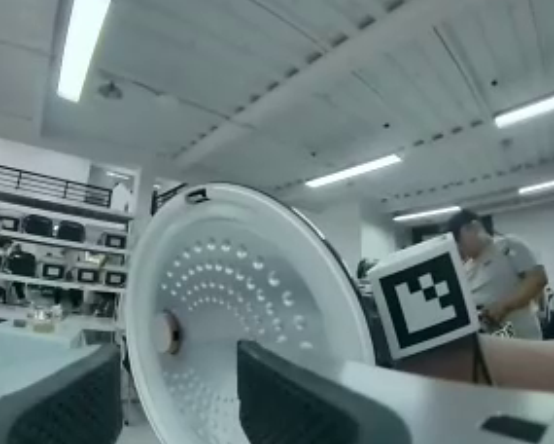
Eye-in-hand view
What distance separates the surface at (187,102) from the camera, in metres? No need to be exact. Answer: 2.57 m
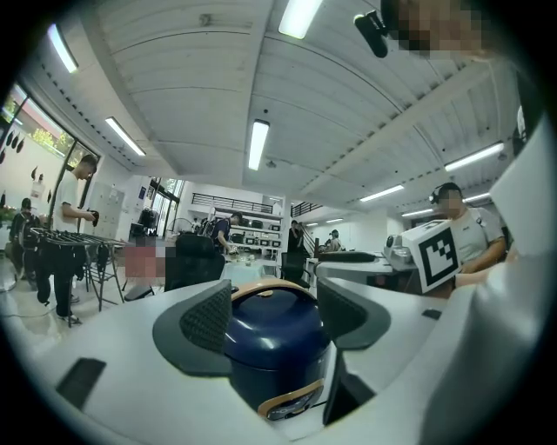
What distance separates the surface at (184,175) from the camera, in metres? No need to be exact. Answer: 3.12 m
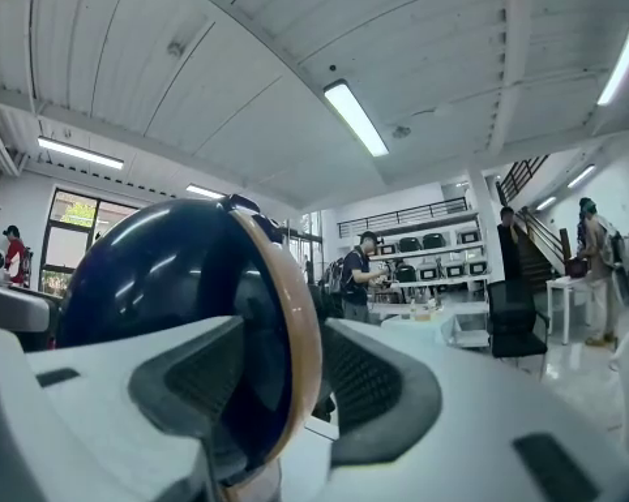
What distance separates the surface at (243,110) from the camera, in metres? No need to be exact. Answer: 1.59 m
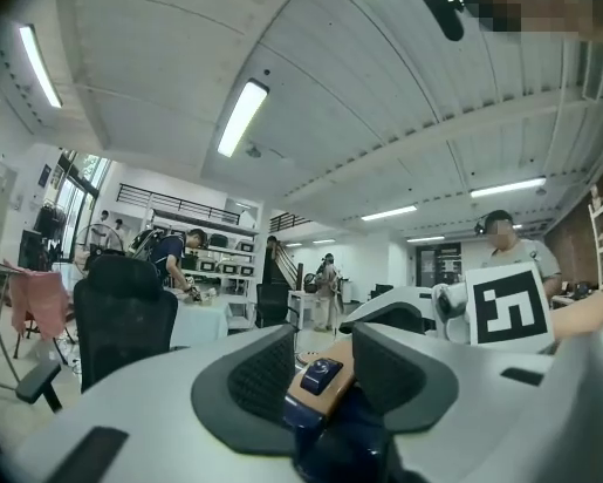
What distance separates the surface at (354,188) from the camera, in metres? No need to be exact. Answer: 3.11 m
